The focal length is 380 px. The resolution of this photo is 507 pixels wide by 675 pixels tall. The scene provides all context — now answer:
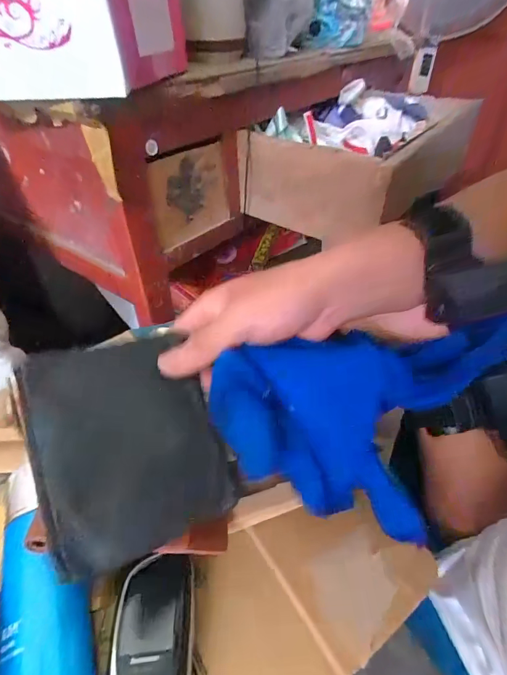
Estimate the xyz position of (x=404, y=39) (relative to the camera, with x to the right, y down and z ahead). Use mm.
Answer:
(294, -580, 736)

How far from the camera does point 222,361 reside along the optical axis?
9.47 inches

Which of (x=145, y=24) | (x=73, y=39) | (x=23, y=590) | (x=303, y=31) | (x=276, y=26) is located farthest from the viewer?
(x=303, y=31)

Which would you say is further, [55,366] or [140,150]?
[140,150]

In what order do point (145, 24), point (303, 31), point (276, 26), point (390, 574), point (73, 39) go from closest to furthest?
point (390, 574) < point (73, 39) < point (145, 24) < point (276, 26) < point (303, 31)

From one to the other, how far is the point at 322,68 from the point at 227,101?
201 millimetres

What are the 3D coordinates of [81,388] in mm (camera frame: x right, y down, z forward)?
(-100, 30, 221)

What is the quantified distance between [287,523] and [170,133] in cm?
40.5

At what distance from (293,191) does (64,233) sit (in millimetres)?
376

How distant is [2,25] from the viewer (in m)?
0.30

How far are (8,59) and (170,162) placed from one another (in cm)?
17.2

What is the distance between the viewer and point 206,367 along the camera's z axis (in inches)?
9.46

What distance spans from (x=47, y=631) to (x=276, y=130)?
59.1 centimetres

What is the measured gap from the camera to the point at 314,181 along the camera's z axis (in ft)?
1.56

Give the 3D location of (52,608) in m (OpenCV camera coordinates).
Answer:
(-0.110, 0.148, 0.207)

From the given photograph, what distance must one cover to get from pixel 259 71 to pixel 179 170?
0.17m

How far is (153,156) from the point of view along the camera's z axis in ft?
1.39

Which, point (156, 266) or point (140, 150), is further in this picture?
point (156, 266)

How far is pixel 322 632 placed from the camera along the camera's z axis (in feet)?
0.72

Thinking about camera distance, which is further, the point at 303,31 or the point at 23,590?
the point at 303,31

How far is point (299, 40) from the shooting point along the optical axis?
1.873 feet

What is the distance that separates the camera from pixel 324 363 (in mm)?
258

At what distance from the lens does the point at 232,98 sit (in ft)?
1.53
